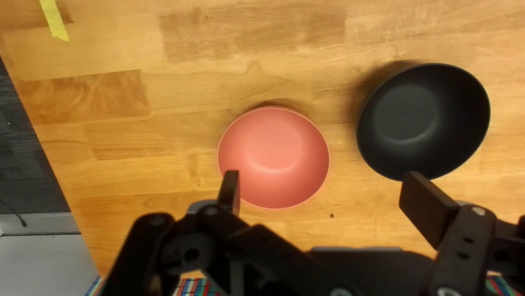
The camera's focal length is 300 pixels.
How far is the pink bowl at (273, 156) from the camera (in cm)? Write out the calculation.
True size ≈ 17.4 cm
Edge pixels: (241, 115), (307, 199)
Size in the image = √((307 − 241)² + (199 − 115)²) = 107 px
Depth = focal length × true size ÷ size in the image = 300 × 17.4 ÷ 107 = 48.8 cm
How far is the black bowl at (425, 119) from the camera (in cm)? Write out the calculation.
True size ≈ 16.9 cm
Edge pixels: (392, 76), (454, 169)
Size in the image = √((454 − 392)² + (169 − 76)²) = 112 px
Depth = focal length × true size ÷ size in the image = 300 × 16.9 ÷ 112 = 45.3 cm
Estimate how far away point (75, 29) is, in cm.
47.0
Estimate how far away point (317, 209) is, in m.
0.565
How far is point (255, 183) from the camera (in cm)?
52.4
